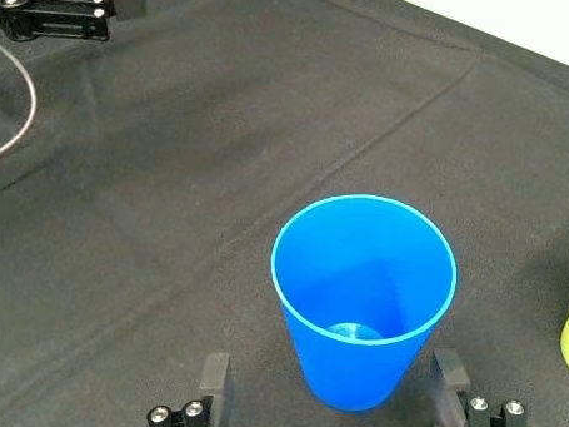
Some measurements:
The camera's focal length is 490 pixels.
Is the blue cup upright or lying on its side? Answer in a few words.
It is upright.
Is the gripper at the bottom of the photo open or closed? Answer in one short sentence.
The gripper is open.
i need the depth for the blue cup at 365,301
About 23.1 cm.
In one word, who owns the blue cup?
Unknown
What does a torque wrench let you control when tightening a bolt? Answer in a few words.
How much twisting force is applied
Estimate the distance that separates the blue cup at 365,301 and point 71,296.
About 15.5 cm.
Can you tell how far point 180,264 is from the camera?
About 27.6 cm.
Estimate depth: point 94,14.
About 26.7 cm.
